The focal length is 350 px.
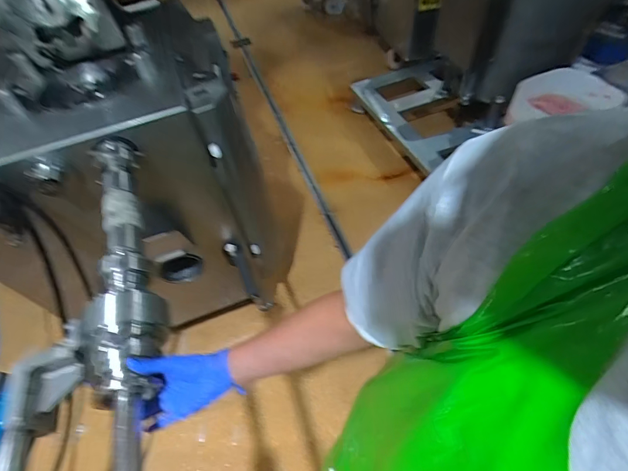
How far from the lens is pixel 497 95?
5.577ft

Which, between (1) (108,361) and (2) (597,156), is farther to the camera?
(1) (108,361)

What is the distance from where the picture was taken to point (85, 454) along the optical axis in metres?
1.306

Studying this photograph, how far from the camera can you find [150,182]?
0.992 meters

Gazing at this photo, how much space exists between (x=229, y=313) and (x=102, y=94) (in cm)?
96.0

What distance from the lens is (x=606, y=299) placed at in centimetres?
15.2

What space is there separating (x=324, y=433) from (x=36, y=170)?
123.9 centimetres

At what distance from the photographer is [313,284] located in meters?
1.704

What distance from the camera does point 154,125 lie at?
82.9 cm

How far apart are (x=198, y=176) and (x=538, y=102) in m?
1.156

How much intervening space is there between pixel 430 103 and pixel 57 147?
73.62 inches

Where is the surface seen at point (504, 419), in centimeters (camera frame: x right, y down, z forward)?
(10.6, 10.2, 19.3)

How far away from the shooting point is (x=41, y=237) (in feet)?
2.690

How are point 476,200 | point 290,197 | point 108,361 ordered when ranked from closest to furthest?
point 476,200
point 108,361
point 290,197

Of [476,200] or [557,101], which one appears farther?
[557,101]

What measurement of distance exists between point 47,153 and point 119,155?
16.3cm

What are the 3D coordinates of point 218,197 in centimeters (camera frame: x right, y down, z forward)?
(-30.4, -12.0, 110.0)

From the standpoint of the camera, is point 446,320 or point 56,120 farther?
point 56,120

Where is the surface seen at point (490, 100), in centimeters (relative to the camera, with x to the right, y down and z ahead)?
(88.2, -67.7, 174.0)

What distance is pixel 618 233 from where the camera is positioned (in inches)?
5.56

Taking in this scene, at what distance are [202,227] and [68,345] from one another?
2.127 ft

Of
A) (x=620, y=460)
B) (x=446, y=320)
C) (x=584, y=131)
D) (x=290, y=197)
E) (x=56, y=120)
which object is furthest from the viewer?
(x=290, y=197)

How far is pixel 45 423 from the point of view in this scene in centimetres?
49.0
